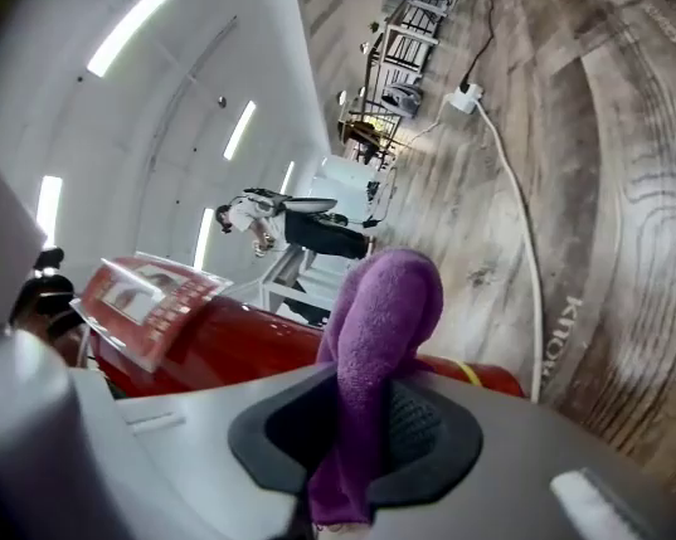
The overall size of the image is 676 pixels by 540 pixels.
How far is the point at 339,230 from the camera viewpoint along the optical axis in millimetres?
1711

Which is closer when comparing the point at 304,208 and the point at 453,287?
the point at 453,287

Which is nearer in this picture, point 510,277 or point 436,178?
point 510,277

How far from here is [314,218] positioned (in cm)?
170.7

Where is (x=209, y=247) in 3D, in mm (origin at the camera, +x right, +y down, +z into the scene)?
(-3249, -563, 4417)

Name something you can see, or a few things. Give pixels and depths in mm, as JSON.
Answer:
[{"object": "purple terry cloth", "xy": [378, 320], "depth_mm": 84}]

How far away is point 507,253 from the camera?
0.183 meters

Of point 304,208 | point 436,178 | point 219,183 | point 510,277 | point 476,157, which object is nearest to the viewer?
point 510,277

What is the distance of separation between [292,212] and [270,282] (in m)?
0.633

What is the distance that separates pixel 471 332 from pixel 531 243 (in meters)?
0.137

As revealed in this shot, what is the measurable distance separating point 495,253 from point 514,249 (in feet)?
0.111

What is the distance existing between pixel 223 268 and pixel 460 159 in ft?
19.817

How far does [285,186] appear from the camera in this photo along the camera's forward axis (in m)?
6.155

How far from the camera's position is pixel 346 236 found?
5.584 feet

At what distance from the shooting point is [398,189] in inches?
47.13

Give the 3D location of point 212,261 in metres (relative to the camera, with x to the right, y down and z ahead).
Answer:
(-3.335, -0.230, 4.662)

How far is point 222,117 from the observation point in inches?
122.70

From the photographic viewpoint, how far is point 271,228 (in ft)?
5.481
